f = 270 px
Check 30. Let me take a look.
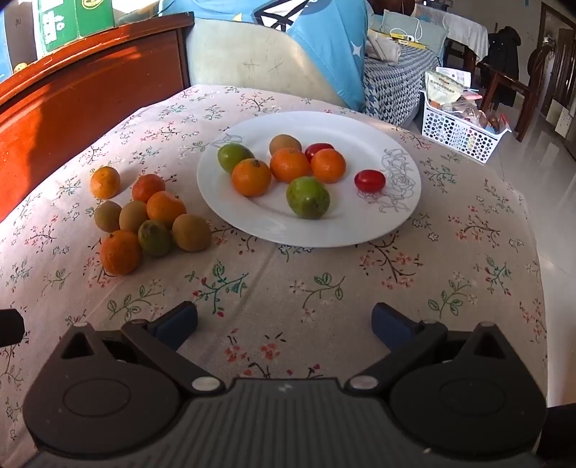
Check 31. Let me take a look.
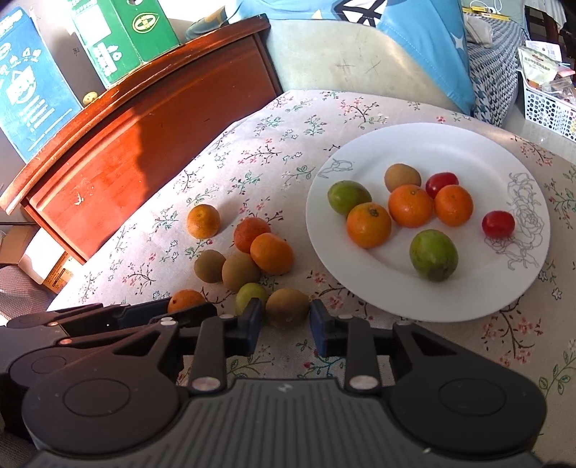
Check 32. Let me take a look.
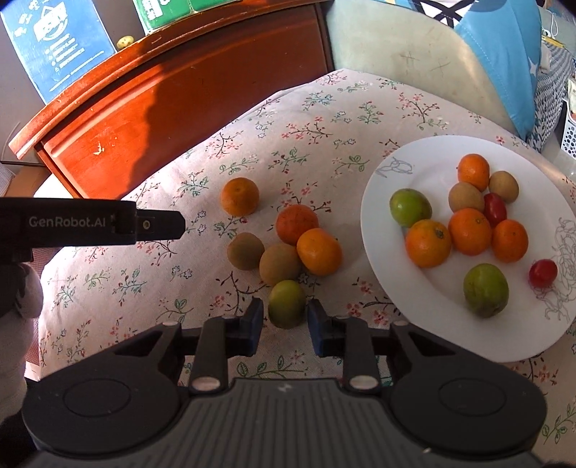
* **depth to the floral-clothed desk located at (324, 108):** 314 millimeters.
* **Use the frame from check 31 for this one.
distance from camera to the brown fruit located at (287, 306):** 147 millimeters.
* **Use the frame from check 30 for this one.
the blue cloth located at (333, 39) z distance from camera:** 275 millimeters.
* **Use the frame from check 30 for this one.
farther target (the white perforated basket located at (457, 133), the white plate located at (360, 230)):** The white perforated basket.
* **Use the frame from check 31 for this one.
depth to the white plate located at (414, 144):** 231 millimeters.
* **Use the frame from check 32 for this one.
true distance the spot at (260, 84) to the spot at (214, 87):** 72 millimeters.
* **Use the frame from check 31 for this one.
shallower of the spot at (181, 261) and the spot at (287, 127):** The spot at (181, 261).
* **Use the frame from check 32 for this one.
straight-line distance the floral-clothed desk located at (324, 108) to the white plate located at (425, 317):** 281 millimeters.
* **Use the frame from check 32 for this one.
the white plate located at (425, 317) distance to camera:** 138 millimeters.
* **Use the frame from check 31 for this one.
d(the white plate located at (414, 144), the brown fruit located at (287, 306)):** 201 millimeters.
